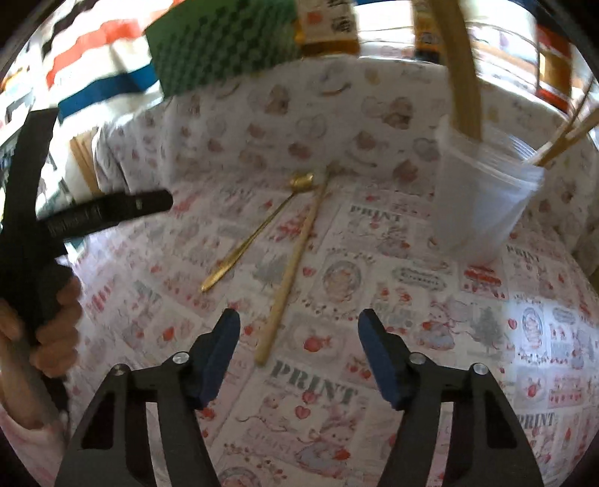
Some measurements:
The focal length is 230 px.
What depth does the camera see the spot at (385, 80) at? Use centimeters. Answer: Roughly 16.7 centimeters.
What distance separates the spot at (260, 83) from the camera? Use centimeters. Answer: Roughly 20.8 centimeters.
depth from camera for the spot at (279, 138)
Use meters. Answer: Roughly 0.258 meters.
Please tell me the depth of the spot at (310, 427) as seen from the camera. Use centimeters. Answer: Roughly 10.2 centimeters.
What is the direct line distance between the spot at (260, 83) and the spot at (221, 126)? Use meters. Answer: Roughly 0.087 meters.
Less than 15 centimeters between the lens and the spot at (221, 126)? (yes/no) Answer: No.
